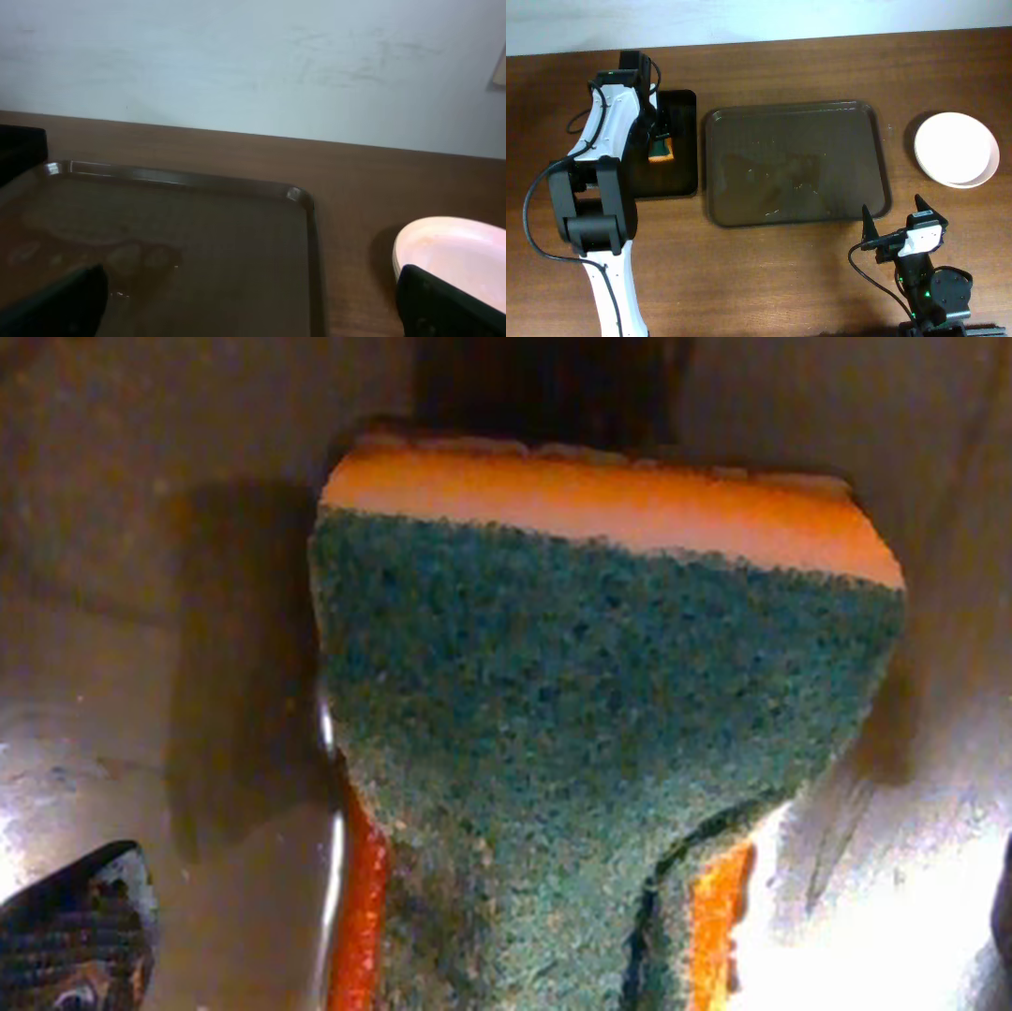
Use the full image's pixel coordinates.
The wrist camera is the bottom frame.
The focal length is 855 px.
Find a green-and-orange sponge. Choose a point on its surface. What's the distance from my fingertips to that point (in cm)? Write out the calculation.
Where the fingertips would meet: at (573, 885), depth ≈ 9.5 cm
Green-and-orange sponge: at (606, 714), depth ≈ 7.9 cm
Ahead = object depth − fingertip depth = 7.9 − 9.5 = -1.6 cm
Right of the fingertips ≈ 0.3 cm
Down from the fingertips ≈ -2.2 cm
Distance = √(ahead² + right² + down²) = √((-1.6)² + 0.3² + (-2.2)²) = 2.7 cm
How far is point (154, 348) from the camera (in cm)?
8.9
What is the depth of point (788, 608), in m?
0.077
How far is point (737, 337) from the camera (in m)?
0.093
